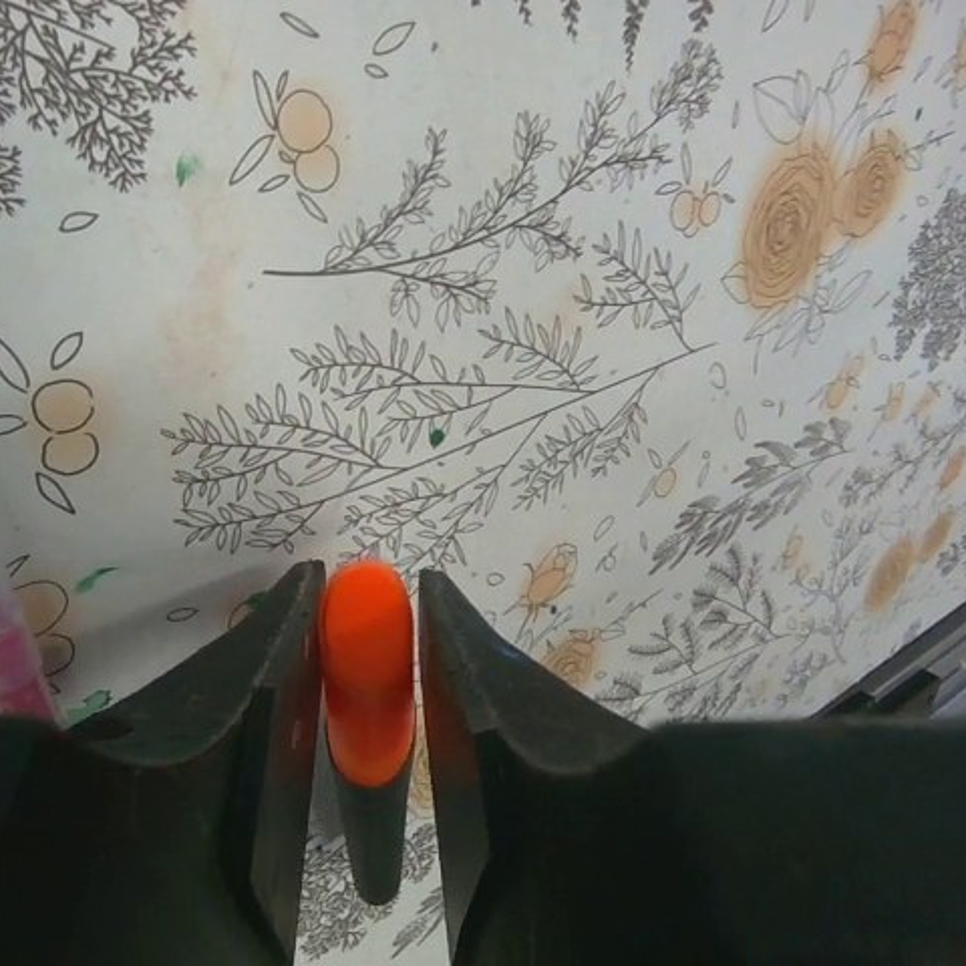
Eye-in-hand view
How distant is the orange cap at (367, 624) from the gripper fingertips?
My estimate: 2 centimeters.
